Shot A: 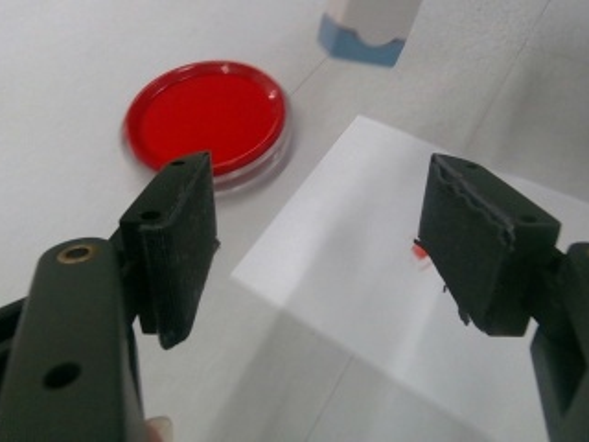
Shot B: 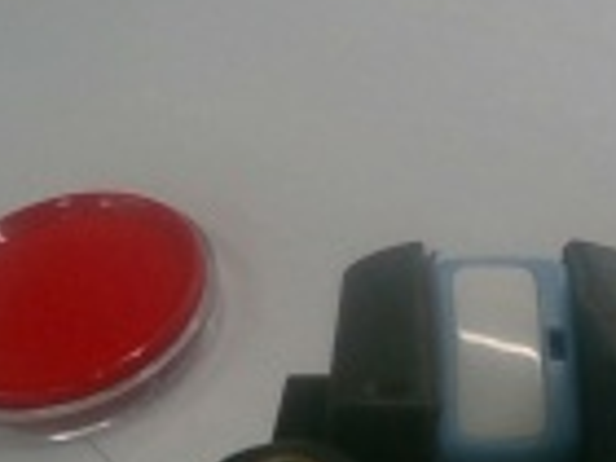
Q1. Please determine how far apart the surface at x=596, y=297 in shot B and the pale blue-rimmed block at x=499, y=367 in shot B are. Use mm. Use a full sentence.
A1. The distance from the surface at x=596, y=297 in shot B to the pale blue-rimmed block at x=499, y=367 in shot B is 11 millimetres.

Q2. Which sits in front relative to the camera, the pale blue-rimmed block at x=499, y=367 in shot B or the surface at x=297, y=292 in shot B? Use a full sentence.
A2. Comparing how far the pale blue-rimmed block at x=499, y=367 in shot B and the surface at x=297, y=292 in shot B are from the camera, the nearer is the pale blue-rimmed block at x=499, y=367 in shot B.

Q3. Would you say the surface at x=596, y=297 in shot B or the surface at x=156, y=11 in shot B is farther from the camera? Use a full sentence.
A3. Depth comparison of the surface at x=596, y=297 in shot B and the surface at x=156, y=11 in shot B: the farther is the surface at x=156, y=11 in shot B.

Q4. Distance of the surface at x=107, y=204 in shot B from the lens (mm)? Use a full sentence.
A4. The surface at x=107, y=204 in shot B sits 282 millimetres from the camera.

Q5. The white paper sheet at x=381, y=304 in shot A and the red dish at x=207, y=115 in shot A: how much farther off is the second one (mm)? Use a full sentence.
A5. From the viewpoint, the red dish at x=207, y=115 in shot A is farther than the white paper sheet at x=381, y=304 in shot A by approximately 42 millimetres.

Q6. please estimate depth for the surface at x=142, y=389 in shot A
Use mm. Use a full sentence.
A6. By my estimate, the surface at x=142, y=389 in shot A is 134 millimetres from the camera.

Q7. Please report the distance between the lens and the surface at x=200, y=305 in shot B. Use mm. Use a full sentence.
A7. The camera is separated from the surface at x=200, y=305 in shot B by 249 millimetres.

